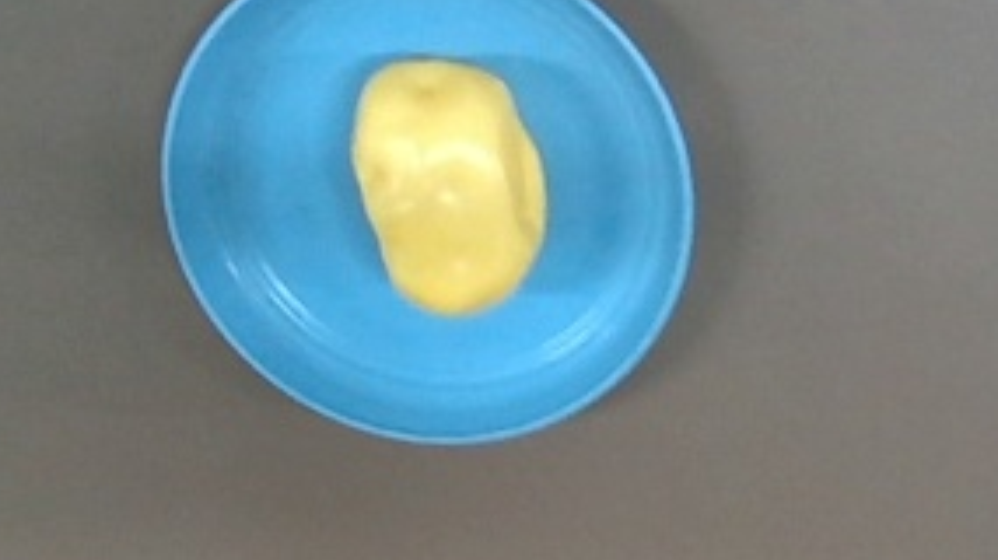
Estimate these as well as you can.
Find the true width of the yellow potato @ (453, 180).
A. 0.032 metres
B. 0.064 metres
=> B
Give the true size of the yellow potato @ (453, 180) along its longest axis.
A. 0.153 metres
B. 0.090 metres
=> B
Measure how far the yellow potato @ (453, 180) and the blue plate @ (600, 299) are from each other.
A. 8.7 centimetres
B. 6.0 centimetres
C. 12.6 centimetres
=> A
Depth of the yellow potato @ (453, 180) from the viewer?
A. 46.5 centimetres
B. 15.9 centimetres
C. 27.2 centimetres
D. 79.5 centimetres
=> A
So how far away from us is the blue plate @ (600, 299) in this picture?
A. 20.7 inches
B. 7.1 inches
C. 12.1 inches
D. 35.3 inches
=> A
